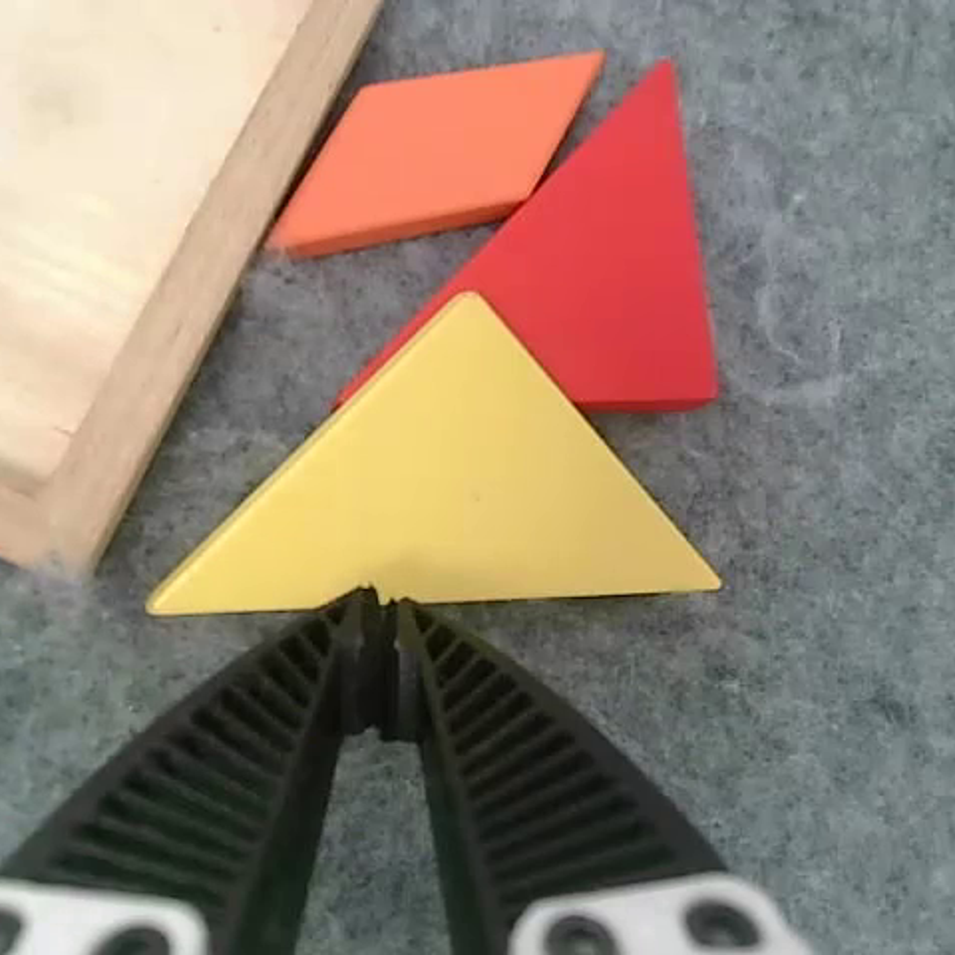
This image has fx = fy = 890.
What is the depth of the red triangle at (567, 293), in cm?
15.7
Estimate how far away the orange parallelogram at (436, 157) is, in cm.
15.5
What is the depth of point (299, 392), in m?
0.151
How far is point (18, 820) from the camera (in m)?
0.131
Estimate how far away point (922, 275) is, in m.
0.192
